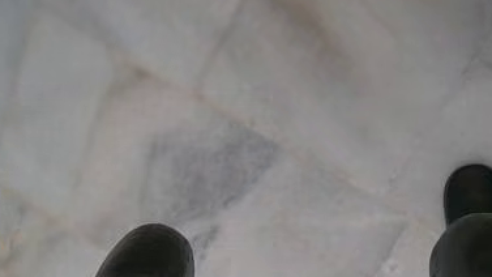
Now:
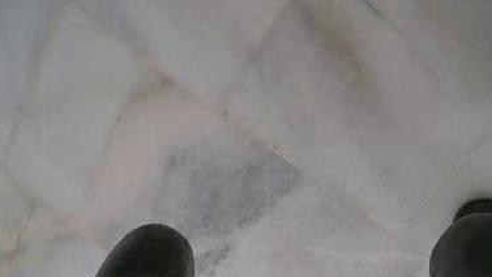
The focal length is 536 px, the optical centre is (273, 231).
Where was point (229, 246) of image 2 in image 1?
[216, 227]
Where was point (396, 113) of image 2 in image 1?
[365, 76]
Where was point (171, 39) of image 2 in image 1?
[142, 31]
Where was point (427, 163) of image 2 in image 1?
[401, 123]
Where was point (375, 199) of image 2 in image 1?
[354, 164]
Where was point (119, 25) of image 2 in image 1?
[91, 24]
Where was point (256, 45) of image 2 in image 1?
[224, 27]
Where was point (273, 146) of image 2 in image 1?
[249, 124]
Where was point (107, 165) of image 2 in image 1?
[91, 161]
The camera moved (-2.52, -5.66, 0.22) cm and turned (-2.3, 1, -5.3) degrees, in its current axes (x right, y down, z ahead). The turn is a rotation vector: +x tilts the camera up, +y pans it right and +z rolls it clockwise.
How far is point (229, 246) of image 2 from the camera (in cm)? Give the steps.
Match in image 1: (216, 227)
Lens distortion: small
Without the rotation = (216, 227) rotated by (2.3, -1, 5.3) degrees = (208, 200)
Disparity in y = 200 - 246 = -46 px
Pixels from centre = 200 - 231 = -31 px
Depth = (focal length * move down - pixels from centre * move ahead) / disparity = (536 * (-5.66) - (-31) * 0.22) / (-46) = (-3033.76 - (-6.82)) / (-46) = -3026.94 / (-46) = 65.8 cm
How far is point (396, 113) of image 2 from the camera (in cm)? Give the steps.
Match in image 1: (365, 76)
Lens distortion: small
Without the rotation = (365, 76) rotated by (2.3, -1, 5.3) degrees = (372, 62)
Disparity in y = 62 - 113 = -51 px
Pixels from centre = 62 - 231 = -169 px
Depth = (focal length * move down - pixels from centre * move ahead) / disparity = (536 * (-5.66) - (-169) * 0.22) / (-51) = (-3033.76 - (-37.18)) / (-51) = -2996.58 / (-51) = 58.8 cm
